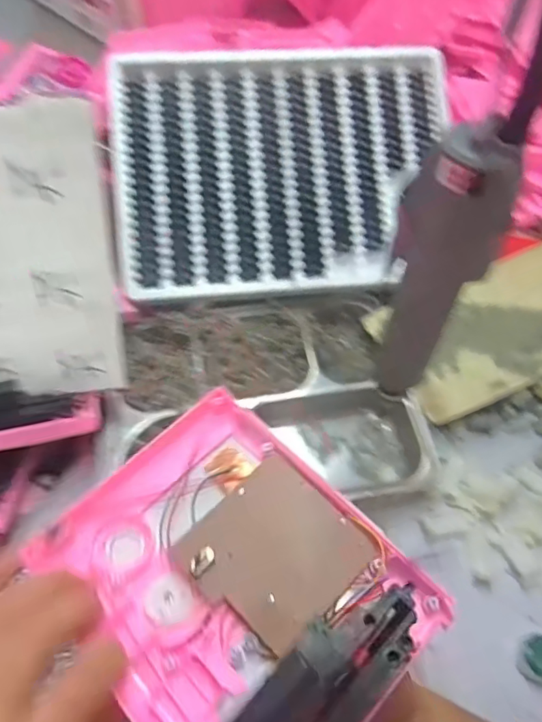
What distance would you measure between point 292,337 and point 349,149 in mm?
208

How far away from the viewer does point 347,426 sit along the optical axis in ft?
1.73

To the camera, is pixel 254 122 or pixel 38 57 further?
pixel 38 57

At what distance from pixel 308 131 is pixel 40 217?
29.1 centimetres

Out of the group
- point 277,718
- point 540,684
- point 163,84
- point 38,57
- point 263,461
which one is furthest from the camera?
point 38,57

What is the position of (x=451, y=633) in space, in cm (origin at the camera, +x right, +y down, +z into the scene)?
(14.1, 21.3, 42.8)

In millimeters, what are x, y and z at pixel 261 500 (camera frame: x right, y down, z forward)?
(-5, 73, 285)

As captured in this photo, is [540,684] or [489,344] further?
[489,344]

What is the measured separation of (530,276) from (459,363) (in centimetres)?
14.5

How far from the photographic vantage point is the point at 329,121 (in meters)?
0.57

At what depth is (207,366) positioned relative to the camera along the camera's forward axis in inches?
20.99

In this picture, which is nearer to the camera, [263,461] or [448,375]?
[263,461]

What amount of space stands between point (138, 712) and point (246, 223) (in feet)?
1.43

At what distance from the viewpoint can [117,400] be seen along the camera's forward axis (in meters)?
0.51

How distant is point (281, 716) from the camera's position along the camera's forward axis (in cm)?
21.2

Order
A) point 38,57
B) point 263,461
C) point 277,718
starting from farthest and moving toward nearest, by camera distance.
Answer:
point 38,57 > point 263,461 > point 277,718

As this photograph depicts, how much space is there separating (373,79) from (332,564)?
20.30 inches

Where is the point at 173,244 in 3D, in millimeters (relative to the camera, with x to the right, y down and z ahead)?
(-98, -116, 549)

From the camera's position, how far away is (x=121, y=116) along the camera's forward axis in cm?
54.9

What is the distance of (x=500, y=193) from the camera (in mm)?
226

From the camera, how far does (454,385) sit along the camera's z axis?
515mm

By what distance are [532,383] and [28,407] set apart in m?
0.45

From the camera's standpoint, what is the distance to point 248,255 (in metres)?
0.55
